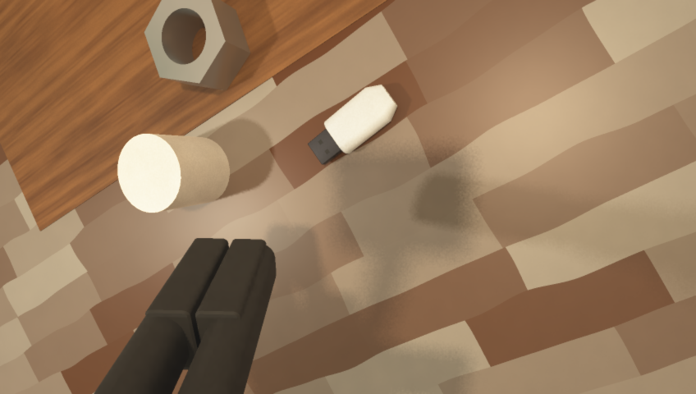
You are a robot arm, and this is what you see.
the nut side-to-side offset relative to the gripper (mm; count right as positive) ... -46
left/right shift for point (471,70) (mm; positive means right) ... +86
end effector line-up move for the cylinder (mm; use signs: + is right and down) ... [-40, -8]
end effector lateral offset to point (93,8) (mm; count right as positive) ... -105
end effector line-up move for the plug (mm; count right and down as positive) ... [+38, -27]
